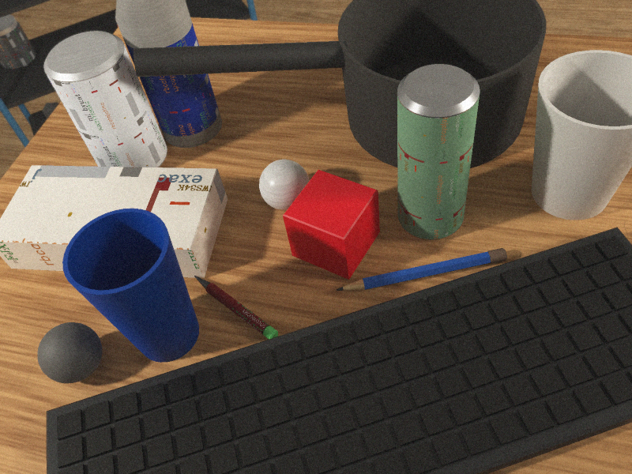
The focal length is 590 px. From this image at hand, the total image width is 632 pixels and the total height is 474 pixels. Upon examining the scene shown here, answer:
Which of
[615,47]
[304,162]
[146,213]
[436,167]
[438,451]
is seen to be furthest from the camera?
[615,47]

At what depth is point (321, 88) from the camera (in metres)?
0.610

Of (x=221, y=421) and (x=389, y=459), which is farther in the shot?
(x=221, y=421)

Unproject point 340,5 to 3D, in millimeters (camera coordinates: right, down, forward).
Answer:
(96, -920, 2362)

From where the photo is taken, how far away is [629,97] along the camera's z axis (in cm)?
43.7

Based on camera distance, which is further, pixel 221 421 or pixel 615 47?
pixel 615 47

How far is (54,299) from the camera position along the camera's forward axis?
0.481 meters

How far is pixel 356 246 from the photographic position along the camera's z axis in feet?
1.467

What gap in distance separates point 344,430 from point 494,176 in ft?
0.854

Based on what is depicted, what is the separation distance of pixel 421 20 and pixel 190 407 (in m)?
0.420

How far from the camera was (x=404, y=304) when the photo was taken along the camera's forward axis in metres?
0.422

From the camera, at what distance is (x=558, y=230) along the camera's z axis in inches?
18.39

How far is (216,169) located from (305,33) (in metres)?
0.260

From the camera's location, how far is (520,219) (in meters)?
0.478

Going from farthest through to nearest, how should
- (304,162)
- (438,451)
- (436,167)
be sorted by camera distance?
(304,162) > (436,167) > (438,451)

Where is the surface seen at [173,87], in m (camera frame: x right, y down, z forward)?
(-0.125, -0.131, 0.520)

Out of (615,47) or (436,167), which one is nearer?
(436,167)

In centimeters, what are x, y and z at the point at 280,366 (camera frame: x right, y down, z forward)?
(-2.4, 8.8, 40.3)

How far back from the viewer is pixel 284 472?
1.177 ft

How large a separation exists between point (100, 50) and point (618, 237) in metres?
0.426

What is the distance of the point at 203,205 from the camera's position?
1.549 ft

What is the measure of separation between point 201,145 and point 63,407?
27.4 centimetres

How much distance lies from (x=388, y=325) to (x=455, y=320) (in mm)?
46
